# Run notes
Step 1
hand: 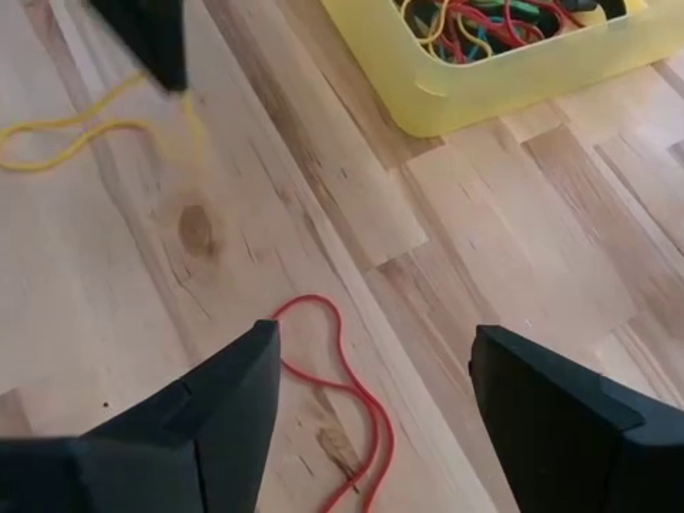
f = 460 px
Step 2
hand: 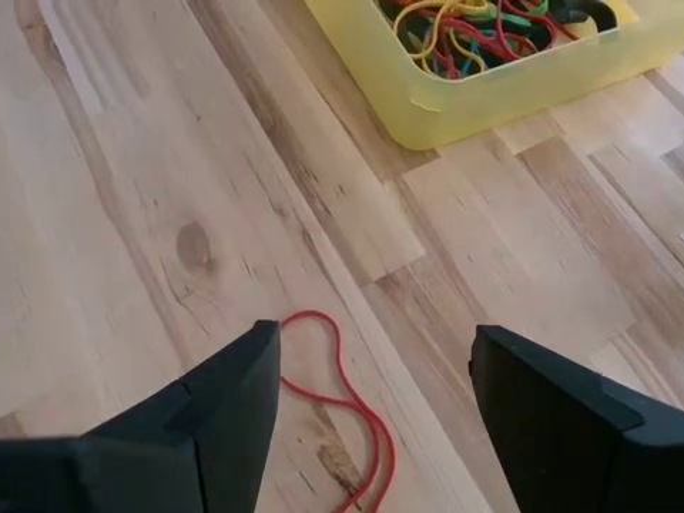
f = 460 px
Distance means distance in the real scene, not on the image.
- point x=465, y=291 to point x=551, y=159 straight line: 111 millimeters
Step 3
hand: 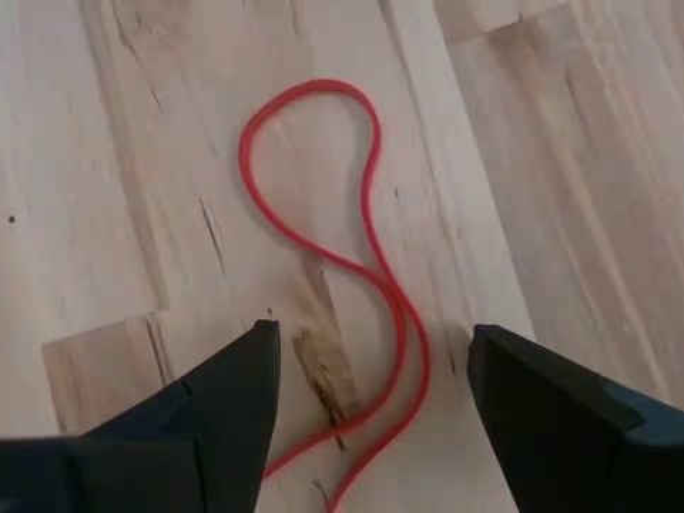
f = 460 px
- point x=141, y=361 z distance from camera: 105 millimeters
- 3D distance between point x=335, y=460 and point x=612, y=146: 86 millimeters
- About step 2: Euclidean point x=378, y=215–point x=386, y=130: 61 millimeters
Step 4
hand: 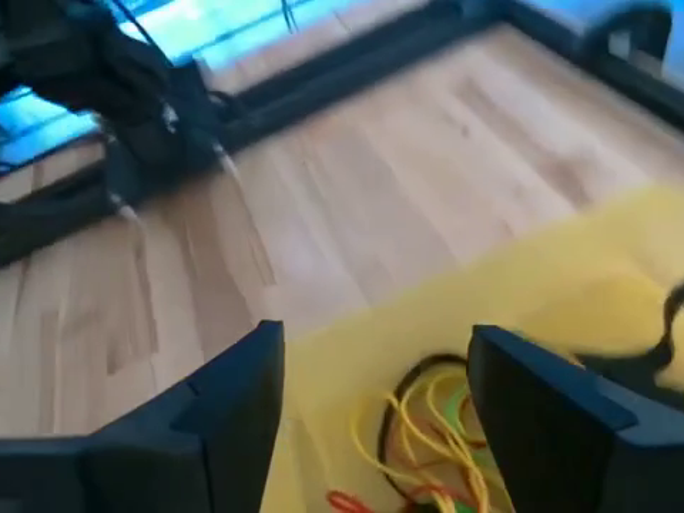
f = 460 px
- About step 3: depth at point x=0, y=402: 110 millimeters
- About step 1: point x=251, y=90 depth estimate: 275 millimeters
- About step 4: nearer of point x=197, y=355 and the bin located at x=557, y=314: The bin located at x=557, y=314
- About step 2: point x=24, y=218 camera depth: 233 millimeters
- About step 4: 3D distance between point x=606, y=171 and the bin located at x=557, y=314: 123 millimeters
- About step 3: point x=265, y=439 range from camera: 89 millimeters
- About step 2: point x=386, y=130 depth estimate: 281 millimeters
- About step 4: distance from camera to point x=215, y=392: 69 millimeters
